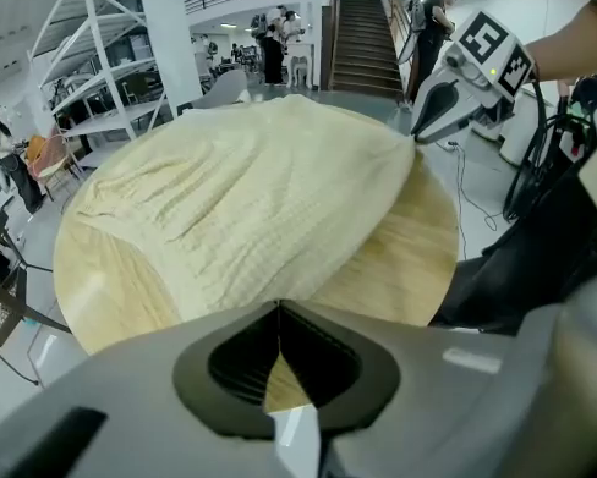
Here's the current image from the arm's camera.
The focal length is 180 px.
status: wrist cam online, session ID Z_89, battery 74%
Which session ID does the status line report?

Z_89

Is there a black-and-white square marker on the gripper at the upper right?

Yes, there is.

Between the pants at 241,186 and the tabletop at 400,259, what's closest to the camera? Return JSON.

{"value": "tabletop"}

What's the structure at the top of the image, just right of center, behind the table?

It's a staircase with brown steps.

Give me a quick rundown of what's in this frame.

A cream-colored textured cloth is spread over a round wooden table, with a gripper in the foreground and a second one at the cloth's right corner. Behind the table are white metal shelving, a staircase and a few people in a large indoor space.

